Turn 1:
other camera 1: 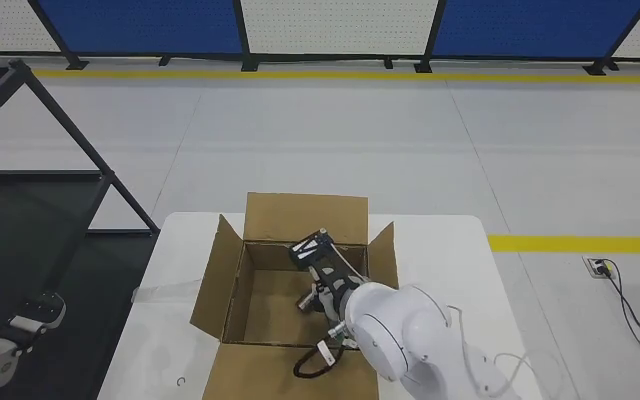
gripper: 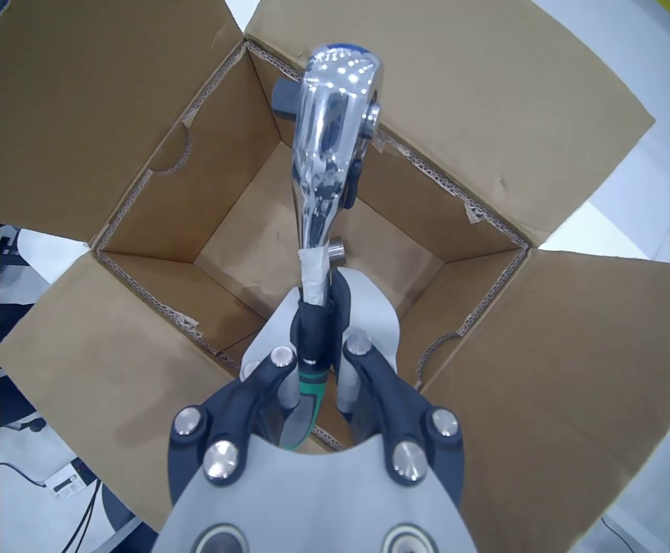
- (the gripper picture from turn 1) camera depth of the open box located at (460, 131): 183 mm
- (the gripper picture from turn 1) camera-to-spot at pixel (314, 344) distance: 113 mm
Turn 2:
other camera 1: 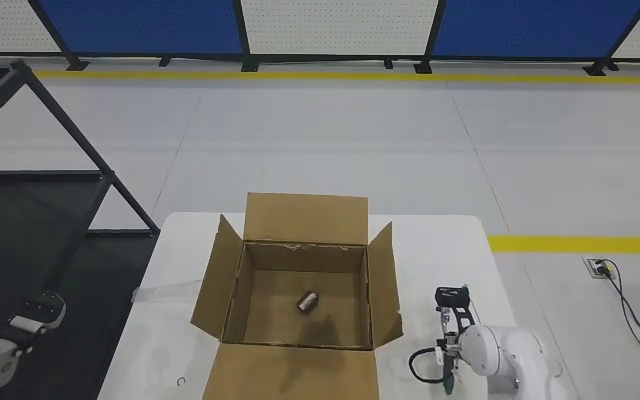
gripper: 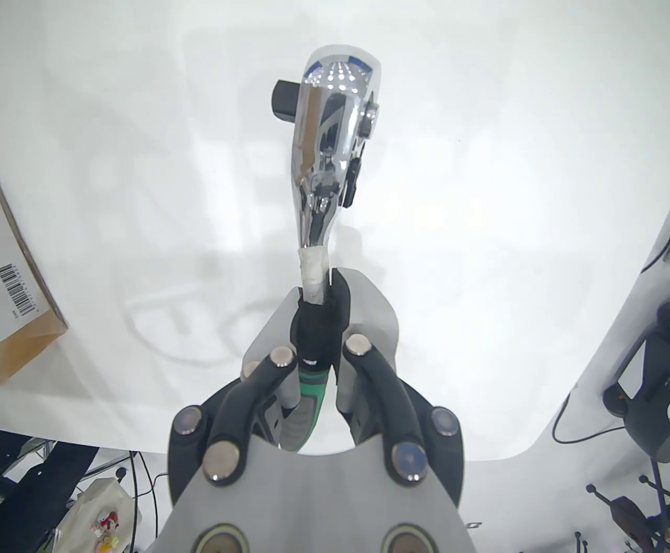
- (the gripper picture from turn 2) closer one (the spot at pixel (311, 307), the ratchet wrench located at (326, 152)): the ratchet wrench located at (326, 152)
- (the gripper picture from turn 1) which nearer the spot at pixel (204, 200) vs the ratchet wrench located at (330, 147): the ratchet wrench located at (330, 147)
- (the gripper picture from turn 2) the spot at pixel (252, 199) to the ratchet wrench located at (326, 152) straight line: 75 mm
